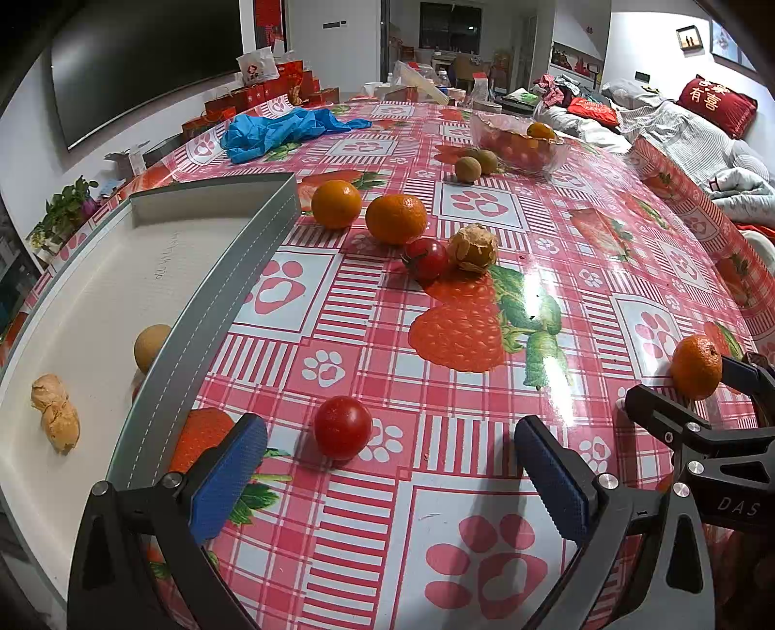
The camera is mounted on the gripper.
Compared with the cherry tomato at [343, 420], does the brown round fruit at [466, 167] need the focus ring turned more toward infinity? yes
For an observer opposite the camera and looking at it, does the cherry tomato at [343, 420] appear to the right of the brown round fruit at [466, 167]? yes
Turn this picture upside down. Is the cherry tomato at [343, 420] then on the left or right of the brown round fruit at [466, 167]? right
